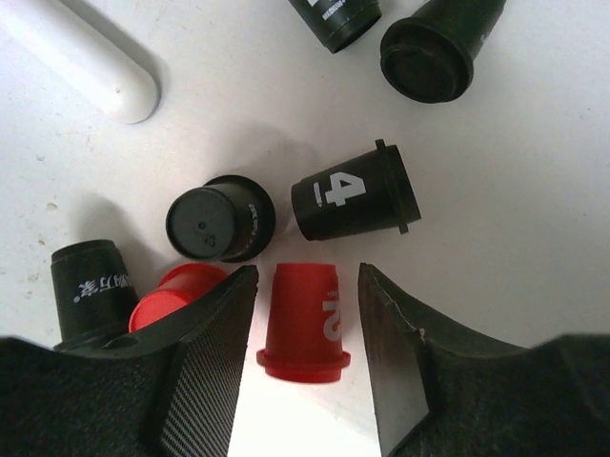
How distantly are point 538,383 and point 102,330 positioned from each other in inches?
5.51

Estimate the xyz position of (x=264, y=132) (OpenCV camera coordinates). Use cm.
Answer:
(-1.8, -4.2, 15.9)

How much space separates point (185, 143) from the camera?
0.162m

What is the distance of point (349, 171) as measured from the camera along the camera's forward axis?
13.3 centimetres

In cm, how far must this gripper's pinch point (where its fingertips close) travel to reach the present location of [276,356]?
3.1

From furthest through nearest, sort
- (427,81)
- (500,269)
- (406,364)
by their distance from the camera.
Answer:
(500,269) → (427,81) → (406,364)

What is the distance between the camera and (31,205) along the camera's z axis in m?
0.167

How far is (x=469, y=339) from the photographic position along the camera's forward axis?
76 millimetres

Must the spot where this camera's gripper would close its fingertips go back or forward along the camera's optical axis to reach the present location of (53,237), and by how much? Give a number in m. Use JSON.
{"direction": "forward", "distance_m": 0.019}

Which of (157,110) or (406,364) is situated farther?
(157,110)

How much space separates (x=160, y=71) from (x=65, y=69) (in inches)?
1.44

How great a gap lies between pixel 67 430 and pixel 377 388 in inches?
3.45

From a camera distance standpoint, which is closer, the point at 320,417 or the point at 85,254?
the point at 85,254

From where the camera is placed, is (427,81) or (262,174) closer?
(427,81)

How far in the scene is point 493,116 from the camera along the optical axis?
154 millimetres

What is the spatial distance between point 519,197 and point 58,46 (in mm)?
198

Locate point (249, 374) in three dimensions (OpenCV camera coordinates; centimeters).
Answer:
(-2.6, 6.4, 16.7)

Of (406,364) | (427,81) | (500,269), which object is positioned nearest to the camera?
(406,364)

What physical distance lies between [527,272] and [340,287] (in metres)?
0.079

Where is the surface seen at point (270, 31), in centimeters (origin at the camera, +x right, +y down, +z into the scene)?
(-1.6, -8.4, 15.7)

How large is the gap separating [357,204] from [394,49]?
0.184 ft

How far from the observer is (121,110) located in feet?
0.500

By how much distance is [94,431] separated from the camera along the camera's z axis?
46 mm

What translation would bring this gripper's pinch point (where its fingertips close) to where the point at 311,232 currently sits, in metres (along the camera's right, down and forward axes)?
(0.007, -0.017, -0.007)

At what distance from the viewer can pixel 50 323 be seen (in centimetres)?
17.0

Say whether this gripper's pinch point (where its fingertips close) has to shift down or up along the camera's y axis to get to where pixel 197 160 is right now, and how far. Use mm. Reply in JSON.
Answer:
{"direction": "up", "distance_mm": 48}

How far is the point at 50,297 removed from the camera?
16.9cm
